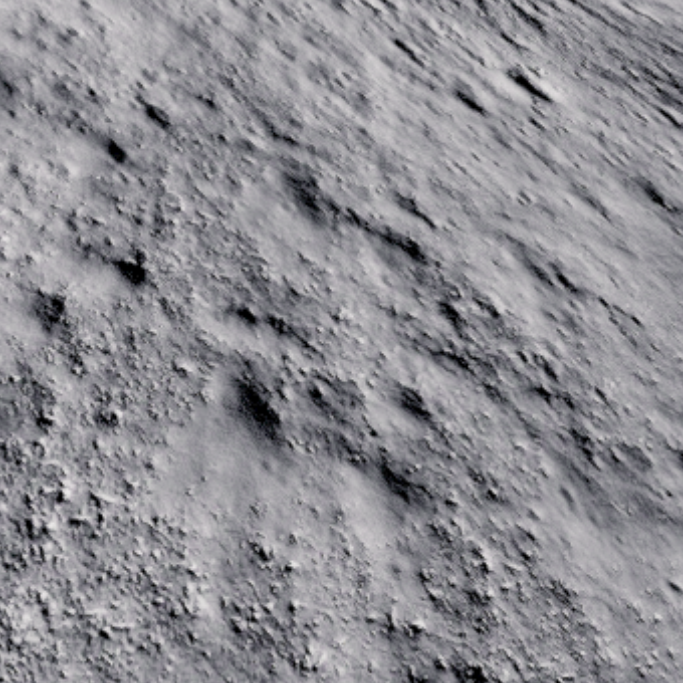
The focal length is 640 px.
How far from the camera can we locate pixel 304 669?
575 cm

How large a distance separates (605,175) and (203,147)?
30.8 ft

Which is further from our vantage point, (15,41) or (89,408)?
(15,41)

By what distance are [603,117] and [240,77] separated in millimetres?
10535

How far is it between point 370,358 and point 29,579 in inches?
165

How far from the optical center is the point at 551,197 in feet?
41.3

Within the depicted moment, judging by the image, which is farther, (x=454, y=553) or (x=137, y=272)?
(x=137, y=272)

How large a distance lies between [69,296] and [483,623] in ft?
18.0

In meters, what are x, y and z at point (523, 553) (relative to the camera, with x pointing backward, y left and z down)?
(-7.05, -2.04, 2.31)

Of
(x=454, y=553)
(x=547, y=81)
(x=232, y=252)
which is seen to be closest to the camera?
(x=454, y=553)

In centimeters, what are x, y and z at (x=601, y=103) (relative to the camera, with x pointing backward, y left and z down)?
(-1733, -755, -692)

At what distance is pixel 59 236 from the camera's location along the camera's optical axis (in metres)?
7.84

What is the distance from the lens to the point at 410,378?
27.0ft

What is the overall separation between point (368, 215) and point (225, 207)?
2.28 m

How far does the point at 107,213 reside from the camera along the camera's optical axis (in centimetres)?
830

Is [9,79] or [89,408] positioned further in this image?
[9,79]

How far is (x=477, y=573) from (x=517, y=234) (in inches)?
256

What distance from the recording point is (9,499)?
5915mm

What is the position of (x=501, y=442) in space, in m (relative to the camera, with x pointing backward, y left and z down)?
(-7.96, -2.04, 1.25)

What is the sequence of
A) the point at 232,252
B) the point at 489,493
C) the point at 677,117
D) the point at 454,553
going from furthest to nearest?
the point at 677,117 > the point at 232,252 > the point at 489,493 > the point at 454,553

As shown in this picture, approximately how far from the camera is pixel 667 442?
29.0 feet

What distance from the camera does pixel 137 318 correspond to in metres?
7.47

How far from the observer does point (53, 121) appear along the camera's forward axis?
29.4 ft
